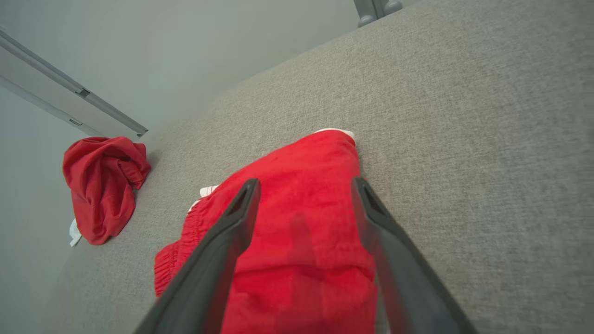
The shorts at (287,167) lies at roughly 159 mm from the camera.
The surface at (188,171) lies at roughly 282 mm from the camera.
The surface at (115,202) lies at roughly 303 mm from the camera.
The surface at (98,309) lies at roughly 253 mm from the camera.
The surface at (134,99) lies at roughly 756 mm from the camera.
The surface at (132,98) lies at roughly 750 mm from the camera.
For the surface at (470,63) versus the surface at (91,308), closer to the camera is the surface at (470,63).
